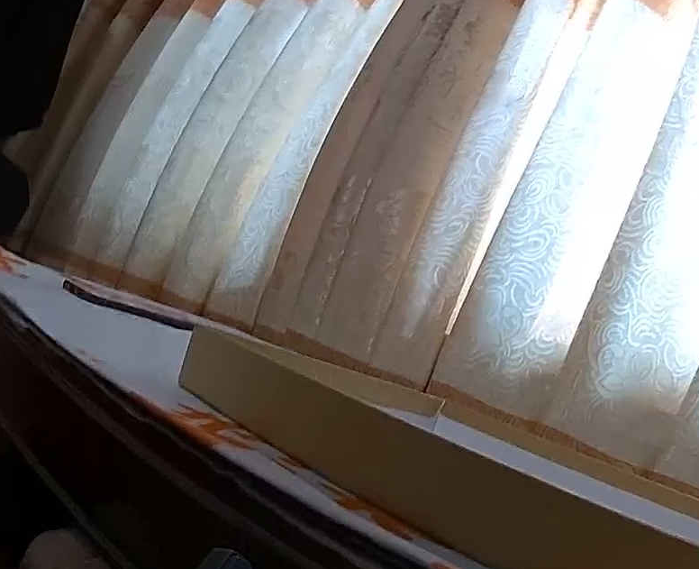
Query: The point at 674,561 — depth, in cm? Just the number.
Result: 10.3
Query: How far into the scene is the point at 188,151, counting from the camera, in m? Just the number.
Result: 1.030
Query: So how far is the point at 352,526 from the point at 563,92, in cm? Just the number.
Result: 73.3
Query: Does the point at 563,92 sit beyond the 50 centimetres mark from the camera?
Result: Yep
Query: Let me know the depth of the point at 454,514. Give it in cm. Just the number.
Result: 14.4
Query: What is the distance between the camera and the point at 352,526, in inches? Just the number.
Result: 4.9
